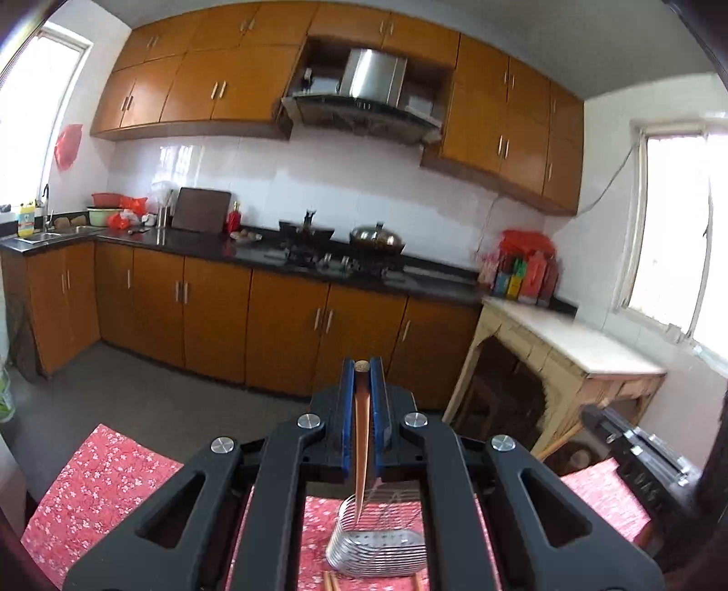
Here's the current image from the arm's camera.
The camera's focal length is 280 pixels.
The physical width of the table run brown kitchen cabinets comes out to 0.37 m.
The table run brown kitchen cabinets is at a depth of 1.29 m.
